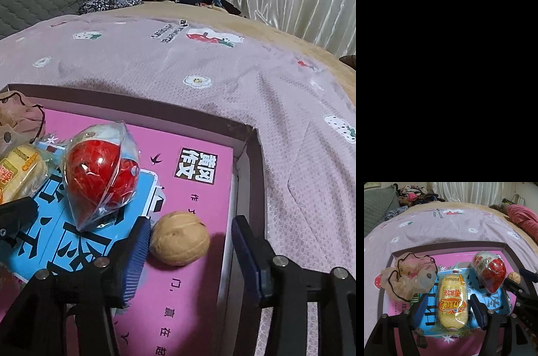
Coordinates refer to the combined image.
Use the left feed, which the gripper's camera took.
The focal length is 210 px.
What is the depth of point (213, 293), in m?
0.11
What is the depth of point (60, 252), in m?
0.11
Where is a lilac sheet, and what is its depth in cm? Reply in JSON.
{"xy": [263, 98], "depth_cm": 25.6}
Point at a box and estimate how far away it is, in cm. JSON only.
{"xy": [126, 102], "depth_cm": 18.4}
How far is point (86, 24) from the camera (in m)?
0.43
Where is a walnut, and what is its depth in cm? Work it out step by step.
Position in the image: (179, 237)
Edges: (150, 237), (210, 241)
Size in pixels = √((210 - 150)² + (241 - 237)²) = 60 px
Real size ≈ 3.3 cm
Depth = focal length × real size / size in pixels = 210 × 3.3 / 60 = 11.6 cm
